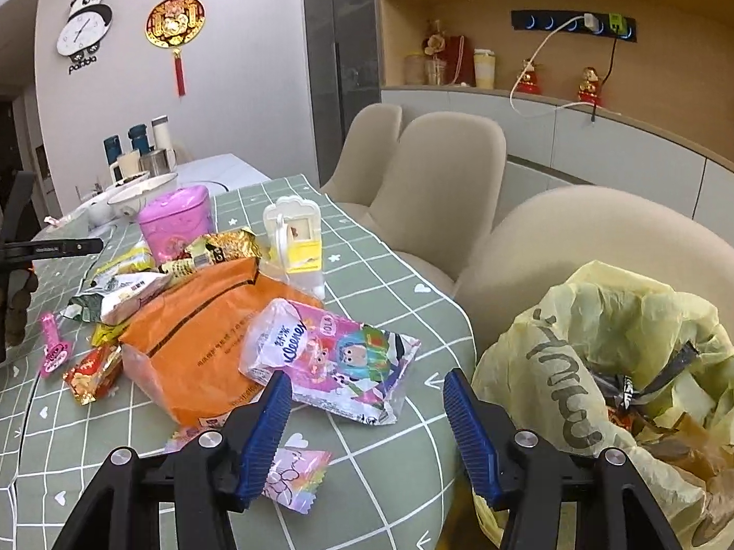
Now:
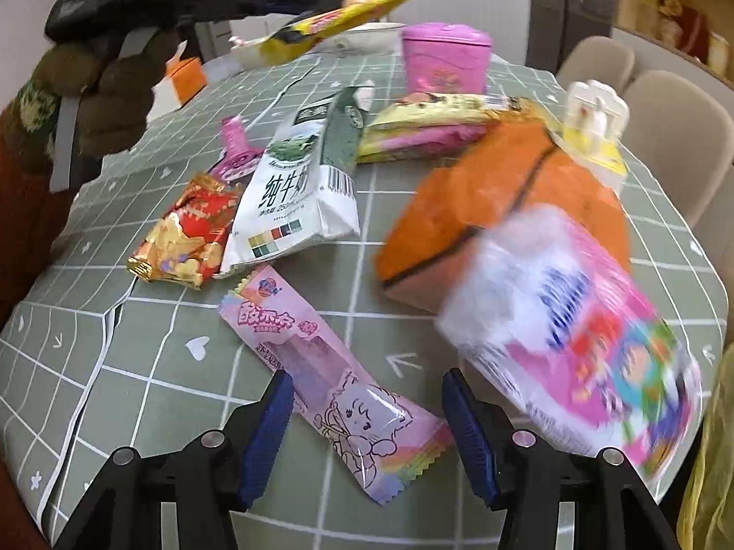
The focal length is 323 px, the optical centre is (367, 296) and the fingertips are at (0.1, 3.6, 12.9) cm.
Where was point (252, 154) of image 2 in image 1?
[60, 347]
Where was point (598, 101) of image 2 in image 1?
[279, 220]
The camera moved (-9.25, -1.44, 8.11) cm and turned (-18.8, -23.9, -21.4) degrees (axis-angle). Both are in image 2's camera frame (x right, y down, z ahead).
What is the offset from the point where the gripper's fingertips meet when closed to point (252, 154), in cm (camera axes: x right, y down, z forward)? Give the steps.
Same point in image 1: (60, 347)
Lens distortion: too large to triangulate
Depth by eye: about 22.3 cm
Right of the camera: about -8.9 cm
Down from the camera: about -11.0 cm
From the fingertips = (right, down, depth) - fingertips = (-8.9, -11.0, 22.3) - (0.1, 3.6, 12.9) = (-9.0, -14.6, 9.4) cm
Between the fingers? no
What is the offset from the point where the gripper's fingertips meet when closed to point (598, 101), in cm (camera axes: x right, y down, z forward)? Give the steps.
Same point in image 1: (279, 220)
Lens distortion: too large to triangulate
Depth by eye: about 15.7 cm
Right of the camera: about 16.9 cm
Down from the camera: about -14.2 cm
From the fingertips = (right, down, depth) - fingertips = (16.9, -14.2, 15.7) - (0.1, 3.6, 12.9) = (16.8, -17.8, 2.8) cm
Between the fingers? no
